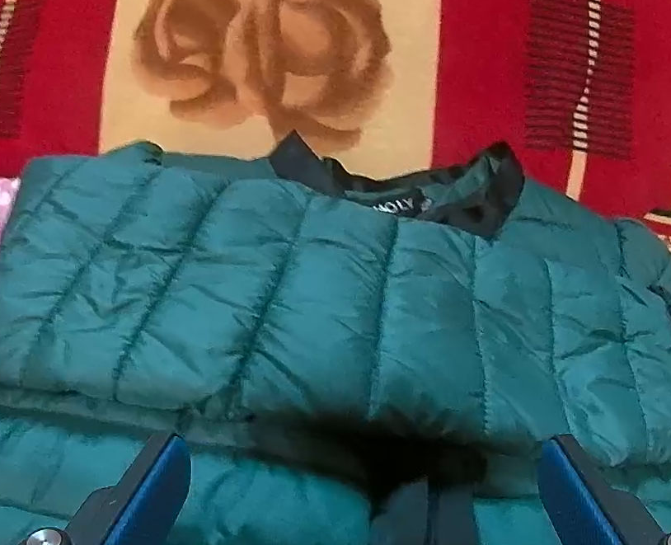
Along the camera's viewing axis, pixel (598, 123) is 36.5cm out.
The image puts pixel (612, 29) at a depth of 34.9cm.
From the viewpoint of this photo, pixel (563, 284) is 27.5cm away.
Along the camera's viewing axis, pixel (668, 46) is 34.8cm out.
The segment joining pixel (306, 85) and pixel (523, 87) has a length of 16.7cm.
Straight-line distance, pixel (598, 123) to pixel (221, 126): 29.9cm.
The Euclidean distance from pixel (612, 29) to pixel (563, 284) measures 24.8cm.
